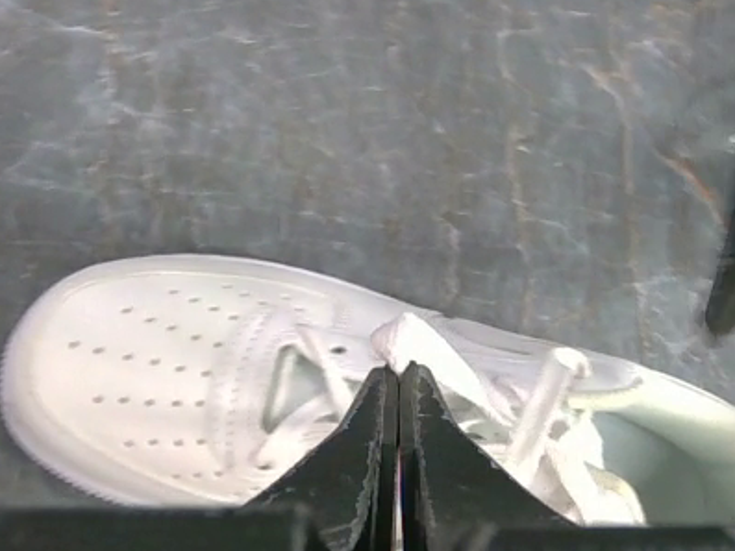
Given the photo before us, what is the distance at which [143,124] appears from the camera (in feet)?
0.997

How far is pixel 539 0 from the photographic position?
397 millimetres

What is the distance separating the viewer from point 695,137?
411 mm

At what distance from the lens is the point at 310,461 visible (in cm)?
9.7

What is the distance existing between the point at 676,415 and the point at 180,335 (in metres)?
0.173

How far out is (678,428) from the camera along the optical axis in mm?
259

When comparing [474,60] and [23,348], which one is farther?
[474,60]

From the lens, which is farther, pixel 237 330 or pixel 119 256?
pixel 119 256

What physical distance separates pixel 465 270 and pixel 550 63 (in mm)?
134

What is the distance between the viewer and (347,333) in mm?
240

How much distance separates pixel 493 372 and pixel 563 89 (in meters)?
0.218

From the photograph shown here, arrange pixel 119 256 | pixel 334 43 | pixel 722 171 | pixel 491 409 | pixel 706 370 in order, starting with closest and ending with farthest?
pixel 491 409 → pixel 119 256 → pixel 334 43 → pixel 706 370 → pixel 722 171

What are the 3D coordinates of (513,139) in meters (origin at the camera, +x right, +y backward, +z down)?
(0.074, -0.366, -0.069)

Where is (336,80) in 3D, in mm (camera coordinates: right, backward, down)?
(-14, -340, -90)

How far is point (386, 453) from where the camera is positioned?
0.329 feet

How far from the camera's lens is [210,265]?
257mm

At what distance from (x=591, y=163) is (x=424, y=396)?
0.285 meters

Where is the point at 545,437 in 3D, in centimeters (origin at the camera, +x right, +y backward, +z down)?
(5.0, -20.0, 4.5)

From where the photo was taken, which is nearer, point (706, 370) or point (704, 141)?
point (706, 370)

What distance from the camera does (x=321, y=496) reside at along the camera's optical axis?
3.31 inches

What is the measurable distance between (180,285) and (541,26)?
10.17 inches

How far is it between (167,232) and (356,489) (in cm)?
22.8

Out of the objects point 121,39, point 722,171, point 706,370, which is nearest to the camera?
point 121,39
